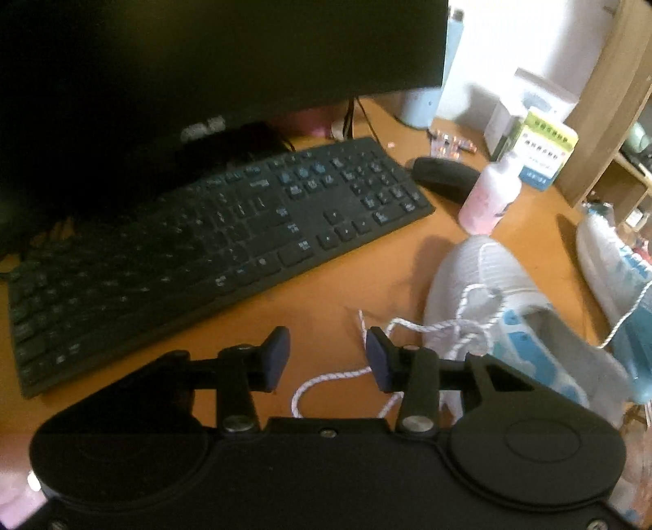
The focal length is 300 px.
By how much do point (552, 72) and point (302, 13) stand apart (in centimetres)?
51.8

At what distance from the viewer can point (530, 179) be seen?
39.5 cm

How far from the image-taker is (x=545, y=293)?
0.909 ft

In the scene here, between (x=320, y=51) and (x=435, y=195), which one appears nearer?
(x=320, y=51)

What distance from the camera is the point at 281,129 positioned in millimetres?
367

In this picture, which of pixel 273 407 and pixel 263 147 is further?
pixel 263 147

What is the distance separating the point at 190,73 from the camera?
0.436ft

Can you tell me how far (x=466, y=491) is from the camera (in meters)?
0.04

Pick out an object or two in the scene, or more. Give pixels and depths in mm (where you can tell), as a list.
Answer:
- desk (309,294): 241 mm
- loose lace (326,377)
- keyboard (195,245): 223 mm

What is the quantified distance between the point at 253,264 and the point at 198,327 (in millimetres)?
65

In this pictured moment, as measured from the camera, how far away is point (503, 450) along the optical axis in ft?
0.14

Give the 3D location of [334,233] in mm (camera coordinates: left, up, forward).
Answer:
(-6, 26, 259)

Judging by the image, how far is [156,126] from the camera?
139 millimetres

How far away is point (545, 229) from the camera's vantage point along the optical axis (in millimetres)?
346

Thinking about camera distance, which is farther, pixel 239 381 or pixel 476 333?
pixel 476 333

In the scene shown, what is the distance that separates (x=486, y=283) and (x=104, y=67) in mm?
277

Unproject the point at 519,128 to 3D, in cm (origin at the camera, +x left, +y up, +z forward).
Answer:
(-27.5, 19.4, 34.0)

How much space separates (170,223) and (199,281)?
60 millimetres
